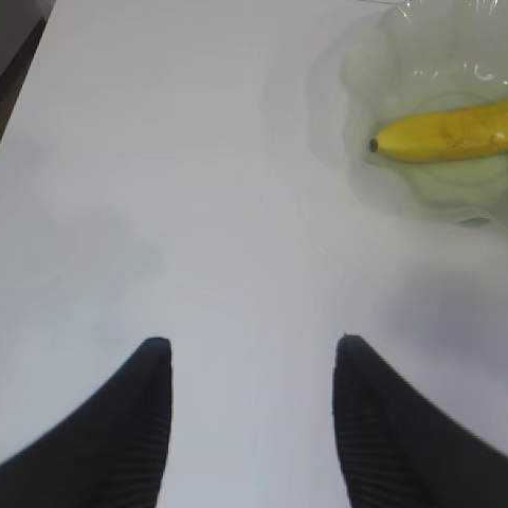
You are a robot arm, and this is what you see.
The gap from the gripper tips to the plate at [413, 64] is around 39.9 centimeters.
The off-center distance of the banana at [482, 126] from the gripper centerline is 17.9 centimeters right.
Projected onto the approach axis, the distance from the fingertips to the banana at [482, 126] comes to 30.6 centimeters.
For the arm to point straight at the banana at [482, 126], its up/down shift in the gripper's own frame is 0.7 centimeters up.
